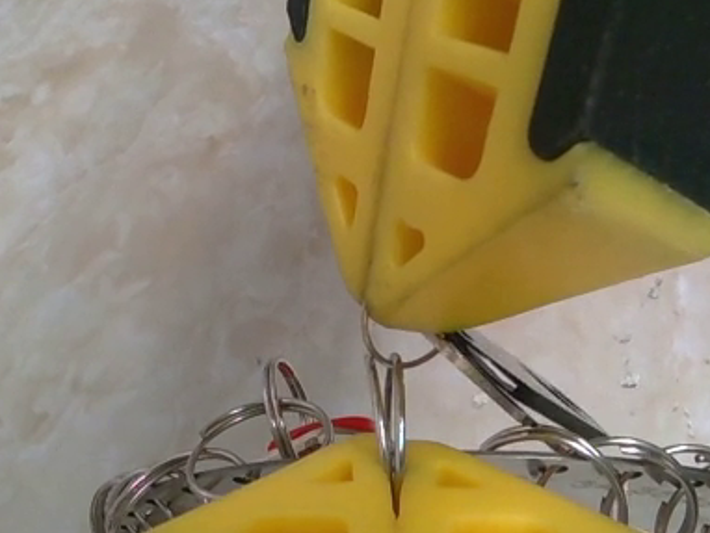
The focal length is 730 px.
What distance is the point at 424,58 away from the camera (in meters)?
0.073

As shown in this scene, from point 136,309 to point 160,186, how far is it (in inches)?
2.72

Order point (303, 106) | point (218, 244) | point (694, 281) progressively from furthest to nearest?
1. point (218, 244)
2. point (694, 281)
3. point (303, 106)

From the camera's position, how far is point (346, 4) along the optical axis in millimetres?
84

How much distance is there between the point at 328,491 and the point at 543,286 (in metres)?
0.032

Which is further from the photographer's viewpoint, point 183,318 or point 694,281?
point 183,318

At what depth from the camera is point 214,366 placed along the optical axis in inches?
12.20

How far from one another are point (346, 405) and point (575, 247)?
223mm

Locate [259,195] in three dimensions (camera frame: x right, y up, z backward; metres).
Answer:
(-0.046, 0.034, -0.352)

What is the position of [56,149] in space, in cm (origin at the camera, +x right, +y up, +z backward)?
(-16.3, 6.4, -40.4)

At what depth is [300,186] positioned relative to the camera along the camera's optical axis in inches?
13.76

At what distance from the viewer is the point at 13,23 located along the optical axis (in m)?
0.481

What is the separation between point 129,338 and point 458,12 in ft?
0.931

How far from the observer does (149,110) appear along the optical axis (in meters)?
0.403

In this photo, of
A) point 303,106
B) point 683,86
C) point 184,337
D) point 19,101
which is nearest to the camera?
point 683,86

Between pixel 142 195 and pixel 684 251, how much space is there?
0.328 m

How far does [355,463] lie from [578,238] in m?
0.036

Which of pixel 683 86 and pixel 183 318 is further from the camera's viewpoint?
pixel 183 318

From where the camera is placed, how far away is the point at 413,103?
0.247ft

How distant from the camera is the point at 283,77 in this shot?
1.287ft

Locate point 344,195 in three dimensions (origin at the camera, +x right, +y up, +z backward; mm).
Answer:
(-1, 9, -91)

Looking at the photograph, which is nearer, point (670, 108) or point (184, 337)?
point (670, 108)

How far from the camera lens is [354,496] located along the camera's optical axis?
7.7 centimetres
